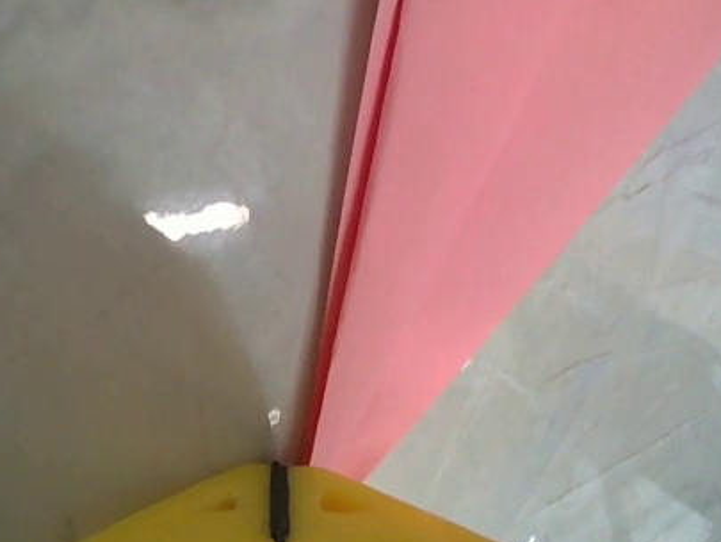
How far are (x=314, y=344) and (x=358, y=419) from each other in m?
0.019

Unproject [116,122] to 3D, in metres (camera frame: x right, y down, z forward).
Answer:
(-0.021, -0.013, 0.059)

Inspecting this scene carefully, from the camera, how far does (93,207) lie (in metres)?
0.061

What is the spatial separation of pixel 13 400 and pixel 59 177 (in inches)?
0.89

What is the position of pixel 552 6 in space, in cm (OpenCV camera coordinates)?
(2.4, -3.3, 9.0)

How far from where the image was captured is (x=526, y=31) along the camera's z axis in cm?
8.9

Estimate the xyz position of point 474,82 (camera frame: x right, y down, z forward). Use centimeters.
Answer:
(1.4, -2.3, 8.7)

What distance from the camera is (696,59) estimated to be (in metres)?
0.118

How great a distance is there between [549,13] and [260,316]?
2.08 inches

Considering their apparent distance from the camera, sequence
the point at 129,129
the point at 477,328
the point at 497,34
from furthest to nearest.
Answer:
the point at 477,328 > the point at 497,34 > the point at 129,129

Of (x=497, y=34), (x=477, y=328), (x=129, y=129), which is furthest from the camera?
(x=477, y=328)

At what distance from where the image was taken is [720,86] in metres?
0.127

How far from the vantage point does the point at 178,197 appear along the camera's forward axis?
66 mm

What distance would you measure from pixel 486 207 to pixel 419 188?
0.049 feet

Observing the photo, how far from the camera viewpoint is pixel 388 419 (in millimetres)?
106

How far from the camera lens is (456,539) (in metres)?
0.072

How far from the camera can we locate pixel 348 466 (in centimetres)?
10.5

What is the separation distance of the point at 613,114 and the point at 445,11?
42mm

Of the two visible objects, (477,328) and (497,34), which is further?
(477,328)

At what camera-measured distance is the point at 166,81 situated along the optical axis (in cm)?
6.0

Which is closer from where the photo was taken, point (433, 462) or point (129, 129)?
point (129, 129)

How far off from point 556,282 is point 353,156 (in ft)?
0.179

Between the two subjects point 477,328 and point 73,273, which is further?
point 477,328
